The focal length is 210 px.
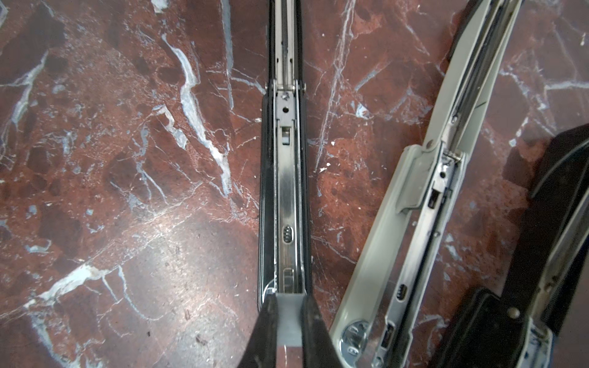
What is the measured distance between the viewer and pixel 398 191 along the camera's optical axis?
0.478ft

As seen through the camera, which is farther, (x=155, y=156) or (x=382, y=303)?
(x=155, y=156)

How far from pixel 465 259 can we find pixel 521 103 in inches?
4.99

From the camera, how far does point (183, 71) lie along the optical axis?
0.16 metres

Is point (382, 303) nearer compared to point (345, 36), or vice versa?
point (382, 303)

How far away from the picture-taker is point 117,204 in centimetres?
14.5

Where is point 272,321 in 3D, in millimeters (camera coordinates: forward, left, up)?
(74, 5, -45)

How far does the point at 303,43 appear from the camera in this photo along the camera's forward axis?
16.5 cm

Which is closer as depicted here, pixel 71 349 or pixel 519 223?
pixel 71 349

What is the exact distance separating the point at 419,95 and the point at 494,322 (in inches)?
5.97

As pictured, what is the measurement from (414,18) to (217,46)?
0.530ft

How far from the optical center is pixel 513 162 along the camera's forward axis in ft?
0.53

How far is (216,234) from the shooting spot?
146 mm

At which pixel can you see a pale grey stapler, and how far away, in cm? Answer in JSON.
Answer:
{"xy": [382, 239], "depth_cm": 14.1}

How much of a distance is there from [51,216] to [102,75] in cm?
10.1

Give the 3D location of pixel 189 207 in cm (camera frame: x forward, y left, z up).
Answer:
(14.7, 6.9, -1.5)

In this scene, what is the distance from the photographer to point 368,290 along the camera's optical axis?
136mm

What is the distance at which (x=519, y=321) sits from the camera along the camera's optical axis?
12.0 cm

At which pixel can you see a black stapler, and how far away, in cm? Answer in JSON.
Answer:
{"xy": [287, 191], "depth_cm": 12.3}
